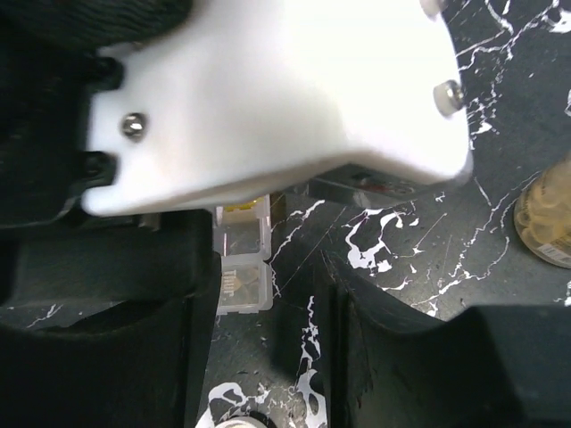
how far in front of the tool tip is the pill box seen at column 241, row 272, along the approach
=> 1.7 centimetres
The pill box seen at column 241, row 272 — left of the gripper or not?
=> yes
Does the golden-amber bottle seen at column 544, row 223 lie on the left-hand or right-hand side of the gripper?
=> right
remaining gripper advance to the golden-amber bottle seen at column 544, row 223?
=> 1.4 centimetres
